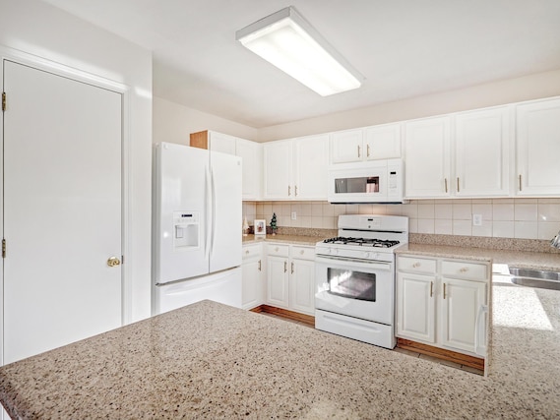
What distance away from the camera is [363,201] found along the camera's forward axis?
3193 mm

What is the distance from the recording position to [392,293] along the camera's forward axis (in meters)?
2.80

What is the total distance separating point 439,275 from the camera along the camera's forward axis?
2.65 metres

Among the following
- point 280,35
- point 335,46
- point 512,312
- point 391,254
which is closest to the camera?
point 512,312

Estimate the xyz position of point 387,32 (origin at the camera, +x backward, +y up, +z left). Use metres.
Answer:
(-2.01, 1.16, -0.70)

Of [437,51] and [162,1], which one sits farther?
[437,51]

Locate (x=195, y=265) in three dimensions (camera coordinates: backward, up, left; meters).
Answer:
(-2.57, -0.47, 0.72)

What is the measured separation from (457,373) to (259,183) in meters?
3.45

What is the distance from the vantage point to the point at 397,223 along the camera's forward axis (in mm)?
3306

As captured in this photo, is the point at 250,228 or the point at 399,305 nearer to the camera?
the point at 399,305

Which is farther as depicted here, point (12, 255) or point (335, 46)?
point (335, 46)

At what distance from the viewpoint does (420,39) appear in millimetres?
2096

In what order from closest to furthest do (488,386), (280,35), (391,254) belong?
1. (488,386)
2. (280,35)
3. (391,254)

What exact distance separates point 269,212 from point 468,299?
262 cm

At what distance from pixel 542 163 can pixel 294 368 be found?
2811 millimetres

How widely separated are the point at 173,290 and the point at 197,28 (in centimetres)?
189

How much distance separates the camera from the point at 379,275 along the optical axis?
282cm

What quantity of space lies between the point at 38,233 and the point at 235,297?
1.79 meters

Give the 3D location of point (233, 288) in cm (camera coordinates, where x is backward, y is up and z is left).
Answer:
(-299, -77, 46)

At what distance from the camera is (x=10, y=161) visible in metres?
1.55

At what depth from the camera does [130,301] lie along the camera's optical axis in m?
2.07

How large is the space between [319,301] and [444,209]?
1585 mm

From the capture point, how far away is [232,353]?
2.56 ft
